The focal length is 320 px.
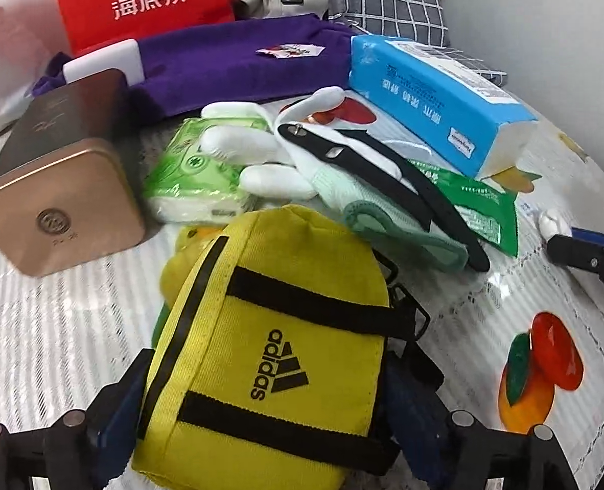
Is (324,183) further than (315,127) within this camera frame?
No

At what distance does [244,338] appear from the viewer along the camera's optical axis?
9.5 cm

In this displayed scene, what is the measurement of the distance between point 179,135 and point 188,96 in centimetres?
6.2

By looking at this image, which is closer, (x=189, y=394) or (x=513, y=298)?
(x=189, y=394)

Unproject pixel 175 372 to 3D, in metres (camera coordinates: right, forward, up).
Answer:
(-0.038, 0.084, -0.038)

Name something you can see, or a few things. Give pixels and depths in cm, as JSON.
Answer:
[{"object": "yellow pouch", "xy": [273, 356], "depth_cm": 9.4}]

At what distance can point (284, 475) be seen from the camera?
0.237ft

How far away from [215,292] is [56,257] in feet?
0.333

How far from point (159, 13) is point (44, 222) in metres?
0.351

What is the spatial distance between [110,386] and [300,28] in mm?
441

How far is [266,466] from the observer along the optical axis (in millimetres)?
73

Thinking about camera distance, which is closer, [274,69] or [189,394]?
[189,394]

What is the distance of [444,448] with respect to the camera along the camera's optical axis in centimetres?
6.1

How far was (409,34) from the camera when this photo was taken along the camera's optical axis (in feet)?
1.367

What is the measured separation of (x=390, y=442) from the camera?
0.084 metres

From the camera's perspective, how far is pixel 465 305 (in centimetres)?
14.0

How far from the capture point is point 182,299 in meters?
0.101

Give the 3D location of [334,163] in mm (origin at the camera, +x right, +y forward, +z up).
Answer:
(17, 152, 41)
